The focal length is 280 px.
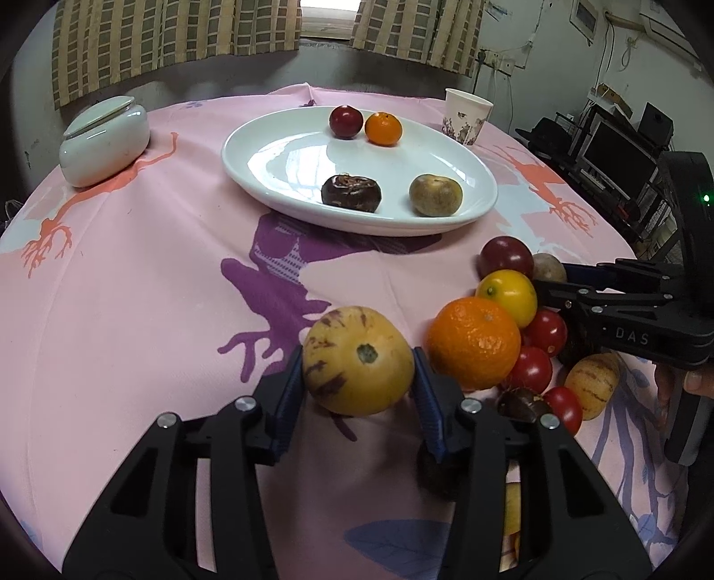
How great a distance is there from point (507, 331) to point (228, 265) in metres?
0.145

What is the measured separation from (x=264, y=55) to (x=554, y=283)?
986 millimetres

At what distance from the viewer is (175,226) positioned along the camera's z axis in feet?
0.530

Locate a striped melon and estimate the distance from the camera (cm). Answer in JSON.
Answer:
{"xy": [357, 359], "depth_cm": 9.7}

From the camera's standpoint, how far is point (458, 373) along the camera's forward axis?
4.29 inches

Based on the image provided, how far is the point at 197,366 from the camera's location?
111mm

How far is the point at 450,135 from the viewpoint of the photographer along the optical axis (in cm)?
34.0

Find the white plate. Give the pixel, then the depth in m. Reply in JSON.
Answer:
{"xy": [268, 147], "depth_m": 0.243}

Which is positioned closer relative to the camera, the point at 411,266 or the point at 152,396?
the point at 152,396

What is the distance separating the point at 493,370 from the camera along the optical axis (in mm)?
105

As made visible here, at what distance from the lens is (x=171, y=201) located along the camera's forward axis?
0.178 metres

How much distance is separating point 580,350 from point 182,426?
8.29 inches

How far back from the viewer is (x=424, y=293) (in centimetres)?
16.1

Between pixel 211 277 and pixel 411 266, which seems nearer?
pixel 211 277

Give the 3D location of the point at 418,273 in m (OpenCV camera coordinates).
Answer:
(0.039, -0.006, 0.172)

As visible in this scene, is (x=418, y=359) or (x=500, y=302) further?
(x=500, y=302)

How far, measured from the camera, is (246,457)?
0.187ft

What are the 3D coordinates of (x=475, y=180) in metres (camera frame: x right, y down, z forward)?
(0.119, -0.102, 0.242)

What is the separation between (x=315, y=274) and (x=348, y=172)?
0.421 feet
